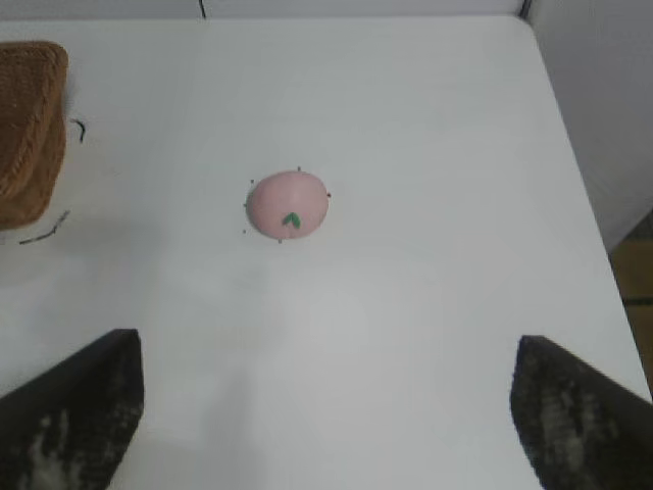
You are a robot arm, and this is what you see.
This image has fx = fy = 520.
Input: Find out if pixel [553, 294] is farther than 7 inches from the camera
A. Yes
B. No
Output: A
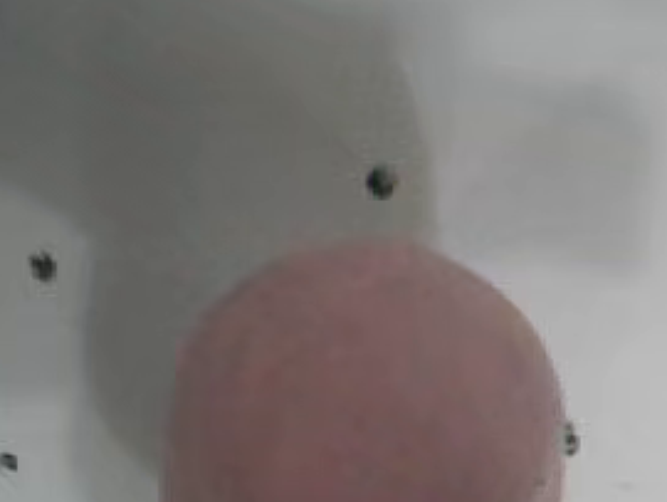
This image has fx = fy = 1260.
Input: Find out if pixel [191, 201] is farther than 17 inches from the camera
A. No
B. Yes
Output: A
